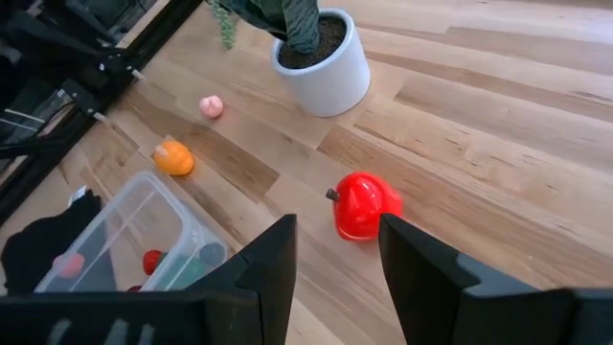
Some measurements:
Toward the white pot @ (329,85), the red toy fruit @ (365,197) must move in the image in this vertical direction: up.
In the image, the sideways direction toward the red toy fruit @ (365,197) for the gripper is right.
